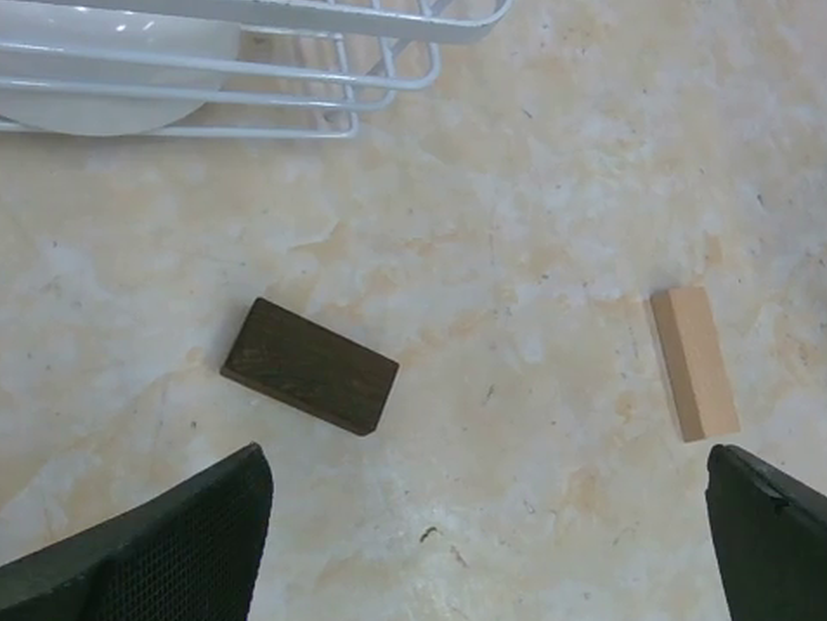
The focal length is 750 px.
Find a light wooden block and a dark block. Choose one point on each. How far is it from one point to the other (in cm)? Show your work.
Light wooden block: at (694, 361), depth ≈ 36.5 cm
Dark block: at (309, 365), depth ≈ 27.9 cm
Offset in the image plane ≈ 16.7 cm
Depth offset = 36.5 − 27.9 = 8.6 cm
Straight-line distance = √(offset in the image plane² + depth offset²) = √(16.7² + 8.6²) = 18.8 cm
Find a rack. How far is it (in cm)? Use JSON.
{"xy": [403, 32], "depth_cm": 22.5}
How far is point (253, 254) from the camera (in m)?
0.292
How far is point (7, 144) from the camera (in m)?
0.260
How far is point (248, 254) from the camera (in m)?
0.291
